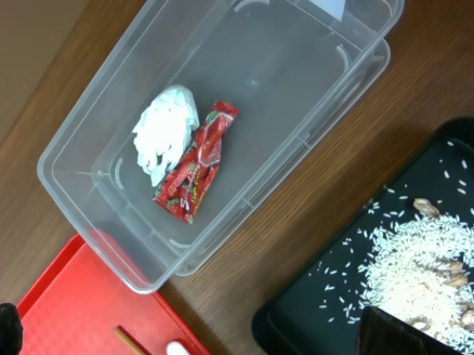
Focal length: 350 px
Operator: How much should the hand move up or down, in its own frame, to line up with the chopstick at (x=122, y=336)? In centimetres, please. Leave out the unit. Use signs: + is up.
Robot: -26.7
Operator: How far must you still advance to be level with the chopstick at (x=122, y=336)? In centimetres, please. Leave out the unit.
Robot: 24.7
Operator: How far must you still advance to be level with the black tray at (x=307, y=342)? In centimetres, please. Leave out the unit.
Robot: 18.9
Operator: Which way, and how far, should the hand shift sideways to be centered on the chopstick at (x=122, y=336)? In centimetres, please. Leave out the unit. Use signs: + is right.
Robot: -8.2
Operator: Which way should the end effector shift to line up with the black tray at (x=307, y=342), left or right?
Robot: right
